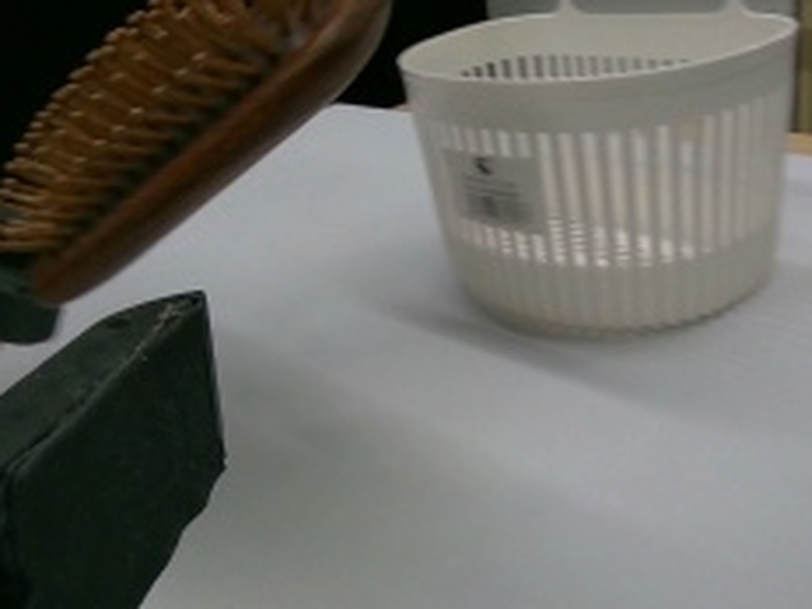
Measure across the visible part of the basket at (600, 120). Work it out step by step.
Real size: about 13.7 cm
Opposite edges: (426, 157), (790, 66)
Apparent size = sqrt((790 - 426)^2 + (157 - 66)^2) = 375 px
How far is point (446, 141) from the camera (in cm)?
28.8
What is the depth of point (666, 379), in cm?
26.1
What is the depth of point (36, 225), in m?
0.204
